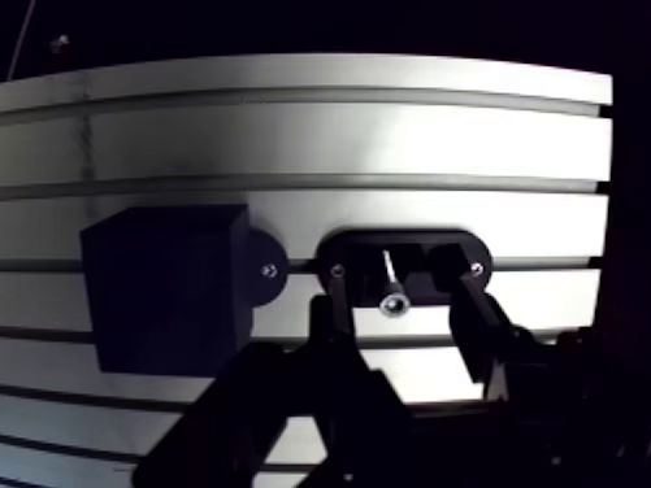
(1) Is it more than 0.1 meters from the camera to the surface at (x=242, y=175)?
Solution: yep
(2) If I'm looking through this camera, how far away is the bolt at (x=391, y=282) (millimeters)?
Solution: about 255 millimeters
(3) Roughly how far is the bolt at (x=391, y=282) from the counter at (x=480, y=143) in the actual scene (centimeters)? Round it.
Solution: about 10 centimeters
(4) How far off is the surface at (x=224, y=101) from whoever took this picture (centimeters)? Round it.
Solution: about 28 centimeters
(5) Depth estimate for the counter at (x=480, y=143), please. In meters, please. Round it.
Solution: about 0.28 meters
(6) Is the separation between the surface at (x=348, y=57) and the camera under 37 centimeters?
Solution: yep
